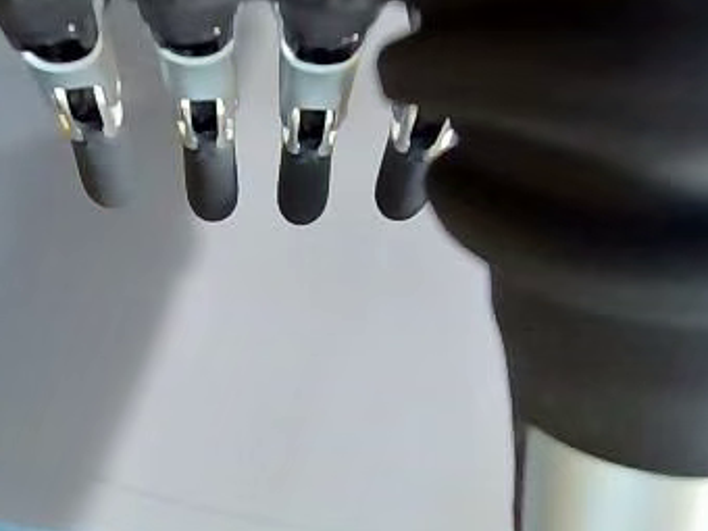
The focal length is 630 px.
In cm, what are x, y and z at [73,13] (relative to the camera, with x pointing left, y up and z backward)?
(5.3, 4.7, -12.2)

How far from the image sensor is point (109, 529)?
61.4cm

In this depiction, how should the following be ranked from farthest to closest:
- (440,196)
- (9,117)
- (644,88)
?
(9,117), (440,196), (644,88)

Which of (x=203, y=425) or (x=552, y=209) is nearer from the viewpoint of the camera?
(x=552, y=209)

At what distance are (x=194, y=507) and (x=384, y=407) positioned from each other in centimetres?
26.7

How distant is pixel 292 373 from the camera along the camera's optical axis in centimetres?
73.8

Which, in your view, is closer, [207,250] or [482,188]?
[482,188]

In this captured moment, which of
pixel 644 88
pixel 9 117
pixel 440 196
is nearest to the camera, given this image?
pixel 644 88

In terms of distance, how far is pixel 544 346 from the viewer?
2.73 inches

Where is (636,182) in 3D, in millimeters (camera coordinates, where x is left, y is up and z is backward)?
(-24, 7, -60)

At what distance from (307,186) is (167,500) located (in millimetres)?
590

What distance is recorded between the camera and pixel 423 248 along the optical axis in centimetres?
84.1

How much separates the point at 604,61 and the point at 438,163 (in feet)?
0.095

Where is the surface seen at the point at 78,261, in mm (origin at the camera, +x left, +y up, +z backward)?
(289, 5, -640)

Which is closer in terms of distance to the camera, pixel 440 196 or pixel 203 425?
pixel 440 196

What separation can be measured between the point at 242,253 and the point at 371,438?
28.1 centimetres

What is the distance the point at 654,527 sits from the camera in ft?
0.228

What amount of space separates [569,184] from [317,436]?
0.715 meters

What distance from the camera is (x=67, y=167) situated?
0.649 m

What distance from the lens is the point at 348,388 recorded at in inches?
30.29

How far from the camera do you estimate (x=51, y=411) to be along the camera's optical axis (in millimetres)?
604

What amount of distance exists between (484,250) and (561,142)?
0.048 feet

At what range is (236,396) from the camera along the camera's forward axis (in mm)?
702
